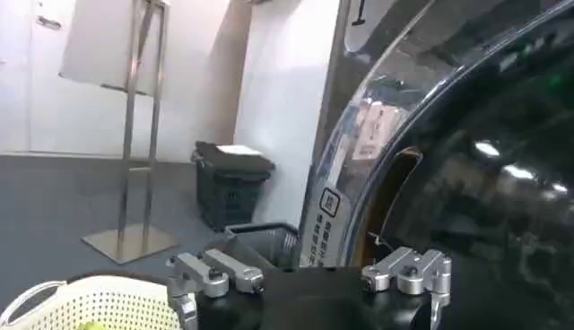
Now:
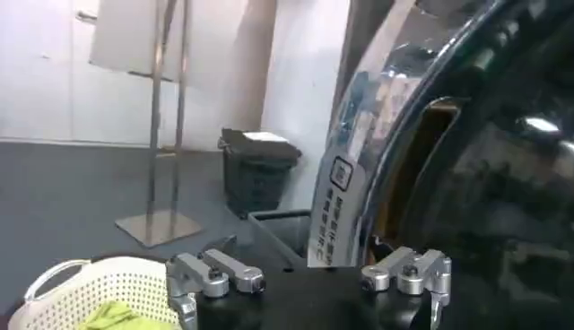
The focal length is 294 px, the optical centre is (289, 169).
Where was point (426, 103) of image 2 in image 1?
[401, 152]
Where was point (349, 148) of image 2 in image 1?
[336, 180]
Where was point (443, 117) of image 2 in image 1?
[410, 160]
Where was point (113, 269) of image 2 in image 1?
[90, 289]
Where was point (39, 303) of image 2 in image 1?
[13, 328]
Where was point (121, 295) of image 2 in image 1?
[97, 315]
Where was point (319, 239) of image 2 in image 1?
[310, 257]
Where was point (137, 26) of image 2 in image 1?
[112, 40]
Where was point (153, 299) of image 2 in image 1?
[133, 318]
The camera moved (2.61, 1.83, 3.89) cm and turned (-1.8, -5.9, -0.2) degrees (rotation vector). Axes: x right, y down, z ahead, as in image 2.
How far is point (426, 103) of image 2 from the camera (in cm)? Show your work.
Match in image 1: (401, 152)
Lens distortion: small
Corrected for the turn = (401, 152) rotated by (1.8, 5.9, 0.2) degrees = (438, 142)
Disparity in y = 142 - 103 = 39 px
Pixels from centre = 142 - 169 = -27 px
Depth = (focal length · move down - pixels from centre · move ahead) / disparity = (294 · 1.83 - (-27) · 3.89) / 39 = (538.02 - (-105.03)) / 39 = 643.05 / 39 = 16.5 cm
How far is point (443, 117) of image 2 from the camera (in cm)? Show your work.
Match in image 1: (410, 160)
Lens distortion: small
Corrected for the turn = (410, 160) rotated by (1.8, 5.9, 0.2) degrees = (447, 151)
Disparity in y = 151 - 117 = 34 px
Pixels from centre = 151 - 169 = -18 px
Depth = (focal length · move down - pixels from centre · move ahead) / disparity = (294 · 1.83 - (-18) · 3.89) / 34 = (538.02 - (-70.02)) / 34 = 608.04 / 34 = 17.9 cm
